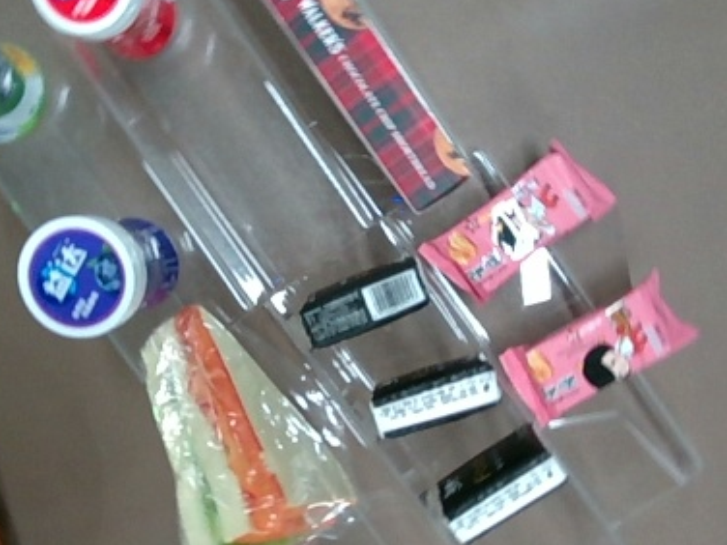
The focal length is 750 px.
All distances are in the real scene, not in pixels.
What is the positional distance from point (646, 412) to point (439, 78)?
29.7 cm

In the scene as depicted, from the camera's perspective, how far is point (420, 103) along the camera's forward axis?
441mm

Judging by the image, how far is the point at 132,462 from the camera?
1.888 ft

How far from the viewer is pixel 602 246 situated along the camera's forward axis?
1.835 feet

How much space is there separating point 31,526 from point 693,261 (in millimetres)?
555

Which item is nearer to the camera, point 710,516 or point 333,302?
point 333,302

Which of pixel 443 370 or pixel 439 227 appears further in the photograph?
pixel 439 227

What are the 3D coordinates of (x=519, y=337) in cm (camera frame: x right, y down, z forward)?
(11.7, 4.9, 56.3)

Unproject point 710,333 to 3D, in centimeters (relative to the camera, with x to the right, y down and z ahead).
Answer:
(26.2, 4.6, 56.3)

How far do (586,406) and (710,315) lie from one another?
114mm

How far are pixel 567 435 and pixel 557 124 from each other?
0.770 feet

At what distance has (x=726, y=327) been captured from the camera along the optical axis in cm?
56.2

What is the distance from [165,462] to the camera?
0.57 meters

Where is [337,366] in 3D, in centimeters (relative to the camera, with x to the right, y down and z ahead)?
(-2.0, 7.1, 56.0)

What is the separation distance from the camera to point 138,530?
58.0cm

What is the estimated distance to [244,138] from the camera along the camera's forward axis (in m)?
0.55

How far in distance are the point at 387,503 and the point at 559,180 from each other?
27.7 centimetres

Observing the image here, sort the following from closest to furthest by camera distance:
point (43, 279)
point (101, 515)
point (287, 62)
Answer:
point (43, 279)
point (287, 62)
point (101, 515)

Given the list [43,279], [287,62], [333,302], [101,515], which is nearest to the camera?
[43,279]

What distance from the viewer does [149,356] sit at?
39.6 cm

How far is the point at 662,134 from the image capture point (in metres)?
0.55

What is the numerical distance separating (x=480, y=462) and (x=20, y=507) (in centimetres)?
37.5

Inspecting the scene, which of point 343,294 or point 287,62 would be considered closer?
point 343,294
